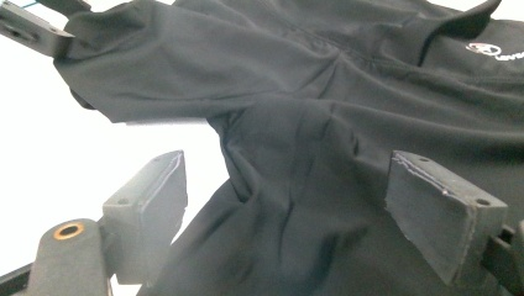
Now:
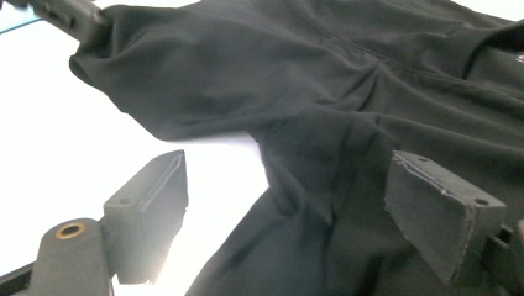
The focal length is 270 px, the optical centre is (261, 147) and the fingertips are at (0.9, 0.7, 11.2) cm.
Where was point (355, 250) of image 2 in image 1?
[310, 232]
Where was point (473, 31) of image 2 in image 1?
[426, 21]
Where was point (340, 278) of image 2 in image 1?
[295, 258]
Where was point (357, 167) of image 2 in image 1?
[314, 153]
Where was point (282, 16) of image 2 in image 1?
[249, 10]
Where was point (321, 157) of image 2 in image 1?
[279, 144]
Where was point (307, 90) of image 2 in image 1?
[268, 81]
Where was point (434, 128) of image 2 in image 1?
[388, 114]
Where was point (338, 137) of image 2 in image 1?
[294, 124]
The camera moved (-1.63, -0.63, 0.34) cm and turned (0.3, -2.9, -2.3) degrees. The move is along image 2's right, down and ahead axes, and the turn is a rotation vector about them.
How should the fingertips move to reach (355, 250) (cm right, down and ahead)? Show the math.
Match in image 1: (310, 232)
Lens distortion: small
Corrected for the turn = (310, 232) rotated by (-0.3, 2.9, 2.3) degrees = (321, 237)
Shift in x = 321 - 355 = -34 px
Pixels from centre = 321 - 261 = 60 px
Depth = (focal length * move right - pixels from centre * move ahead) / shift = (270 * (-1.63) - 60 * 0.34) / (-34) = (-440.1 - 20.4) / (-34) = -460.5 / (-34) = 13.5 cm
Right of the camera = (x - centre x) * depth / focal length = (355 - 261) * 13.5 / 270 = 4.7 cm
Down from the camera = (y - centre y) * depth / focal length = (250 - 147) * 13.5 / 270 = 5.2 cm
Offset = (right, down, depth) - fingertips = (4.7, 5.2, 13.5) - (0.9, 0.7, 11.2) = (3.8, 4.5, 2.3) cm
Between the fingers? no
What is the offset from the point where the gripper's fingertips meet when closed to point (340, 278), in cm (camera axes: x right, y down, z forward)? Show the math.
Match in image 1: (295, 258)
Lens distortion: small
Corrected for the turn = (295, 258) rotated by (-0.3, 2.9, 2.3) degrees = (304, 262)
Shift in x = 304 - 340 = -36 px
Pixels from centre = 304 - 261 = 43 px
Depth = (focal length * move right - pixels from centre * move ahead) / shift = (270 * (-1.63) - 43 * 0.34) / (-36) = (-440.1 - 14.62) / (-36) = -454.72 / (-36) = 12.6 cm
Right of the camera = (x - centre x) * depth / focal length = (340 - 261) * 12.6 / 270 = 3.7 cm
Down from the camera = (y - centre y) * depth / focal length = (278 - 147) * 12.6 / 270 = 6.1 cm
Offset = (right, down, depth) - fingertips = (3.7, 6.1, 12.6) - (0.9, 0.7, 11.2) = (2.8, 5.4, 1.4) cm
Between the fingers? no
